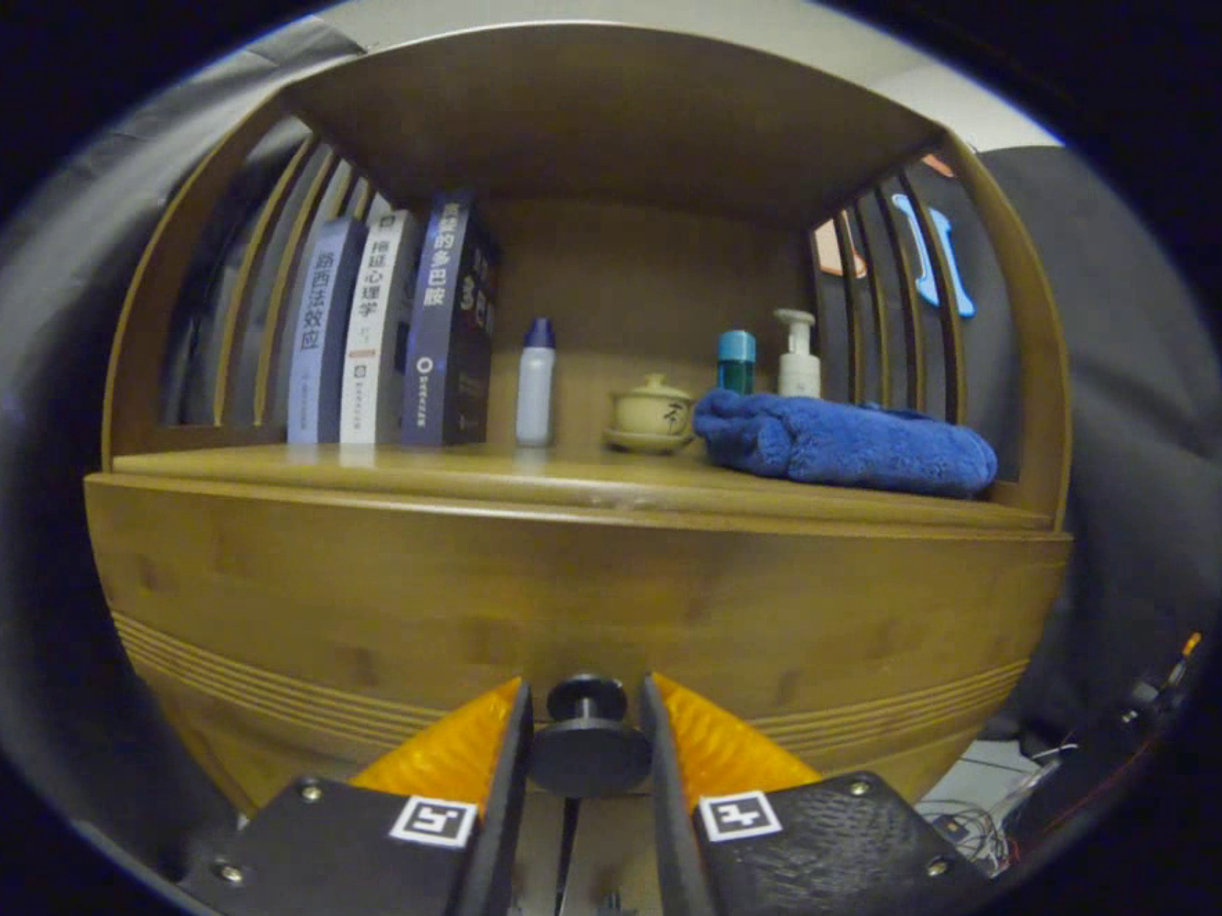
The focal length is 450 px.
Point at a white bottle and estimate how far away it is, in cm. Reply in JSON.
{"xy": [539, 343], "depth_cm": 38.1}
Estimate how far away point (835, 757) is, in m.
0.156
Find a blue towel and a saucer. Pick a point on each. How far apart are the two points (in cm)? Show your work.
Blue towel: pixel (808, 440), depth: about 19.6 cm
Saucer: pixel (637, 440), depth: about 38.7 cm
Offset in the image plane: about 7.1 cm
Depth offset = 38.7 - 19.6 = 19.1 cm
Straight-line distance = sqrt(offset in the image plane^2 + depth offset^2) = sqrt(7.1^2 + 19.1^2) = 20.4 cm
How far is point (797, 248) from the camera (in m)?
0.431
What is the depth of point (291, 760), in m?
0.147
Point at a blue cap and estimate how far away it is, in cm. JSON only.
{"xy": [735, 341], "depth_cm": 37.7}
